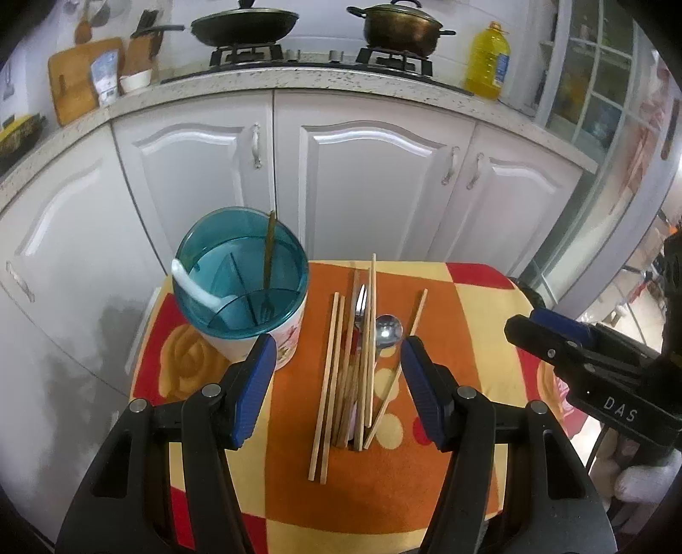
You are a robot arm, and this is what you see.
Operator: Let me know the depth of point 446,165.
Robot: 54.8 cm.
Operator: For this image, determine the depth of point 171,389.
Robot: 24.3 cm.
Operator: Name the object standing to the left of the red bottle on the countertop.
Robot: The bottle on the countertop is yellow, not red, and a lidded pot on the stove is to its left.
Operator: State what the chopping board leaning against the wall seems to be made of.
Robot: Wood
Operator: Please determine how far apart point 360,211 and the metal spoon at 388,330 are.
Robot: 42.2 cm.
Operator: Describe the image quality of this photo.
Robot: Slightly soft and grainy, with wide-angle distortion
